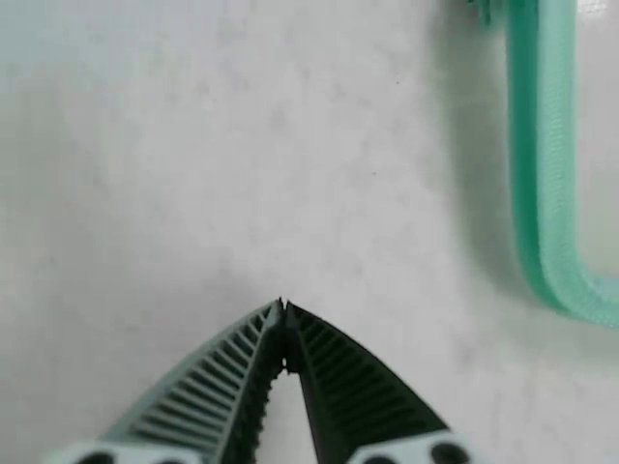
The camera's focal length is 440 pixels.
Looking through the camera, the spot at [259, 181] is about 16cm away.
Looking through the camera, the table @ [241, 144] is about 16cm away.
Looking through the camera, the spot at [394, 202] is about 15cm away.
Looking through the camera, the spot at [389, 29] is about 16cm away.
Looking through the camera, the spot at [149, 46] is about 17cm away.
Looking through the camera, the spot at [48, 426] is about 14cm away.
